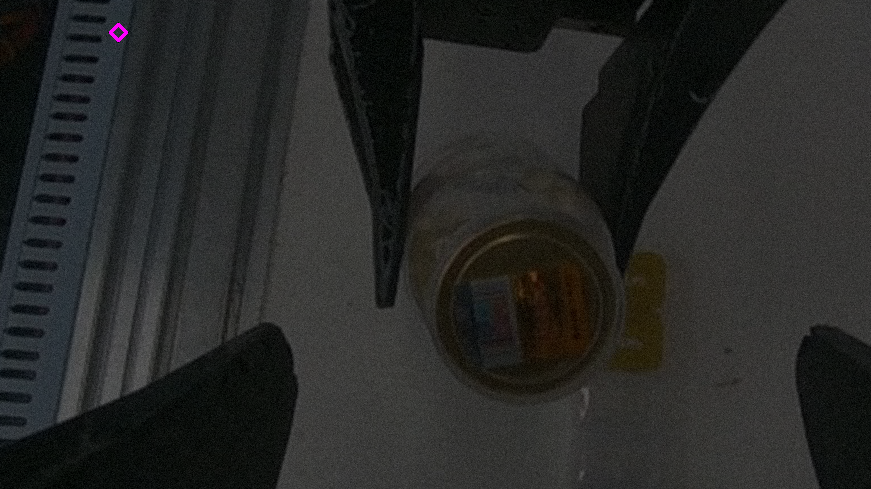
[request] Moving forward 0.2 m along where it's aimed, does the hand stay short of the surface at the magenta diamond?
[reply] yes
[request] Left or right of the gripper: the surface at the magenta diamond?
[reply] left
